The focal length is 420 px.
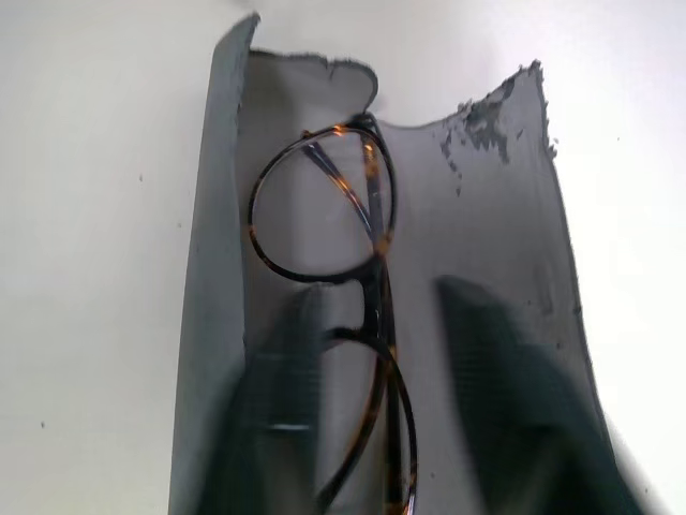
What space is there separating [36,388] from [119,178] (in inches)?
2.53

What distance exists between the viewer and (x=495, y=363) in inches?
2.80

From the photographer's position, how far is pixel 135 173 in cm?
13.4

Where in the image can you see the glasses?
(372, 306)

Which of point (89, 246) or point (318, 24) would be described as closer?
point (89, 246)

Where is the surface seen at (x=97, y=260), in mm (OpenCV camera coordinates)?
(-71, 1, 124)

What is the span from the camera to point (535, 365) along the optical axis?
2.92 inches

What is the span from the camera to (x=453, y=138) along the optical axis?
0.553ft

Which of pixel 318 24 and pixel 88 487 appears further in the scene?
pixel 318 24

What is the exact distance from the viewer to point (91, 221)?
127mm

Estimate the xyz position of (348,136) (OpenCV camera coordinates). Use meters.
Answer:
(0.004, -0.045, 0.158)

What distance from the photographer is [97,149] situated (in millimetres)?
133

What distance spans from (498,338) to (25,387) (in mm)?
118

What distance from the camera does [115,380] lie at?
0.379ft

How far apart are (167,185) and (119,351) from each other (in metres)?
0.053

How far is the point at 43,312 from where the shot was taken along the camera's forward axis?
0.116 m

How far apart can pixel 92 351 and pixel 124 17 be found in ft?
0.384
